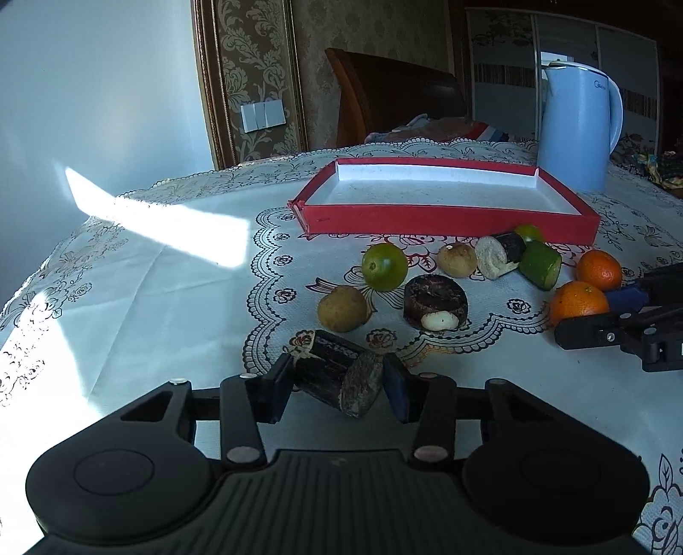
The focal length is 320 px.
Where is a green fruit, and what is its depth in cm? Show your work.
Pixel: (385, 263)
Edge pixels: (379, 243), (390, 290)
Span in the image = √((390 - 379)² + (290 - 243)²) = 48 px
Real span ≈ 3.3 cm
Distance from the camera = focal length · real span / span in the image = 320 · 3.3 / 48 = 22.0 cm
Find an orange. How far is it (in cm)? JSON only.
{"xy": [575, 299], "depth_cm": 15.2}
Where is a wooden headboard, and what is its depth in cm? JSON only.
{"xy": [385, 93], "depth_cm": 129.9}
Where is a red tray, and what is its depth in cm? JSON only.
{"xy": [354, 195], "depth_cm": 38.7}
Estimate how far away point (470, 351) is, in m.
0.172
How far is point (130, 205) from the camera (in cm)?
51.6
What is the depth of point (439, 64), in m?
2.021
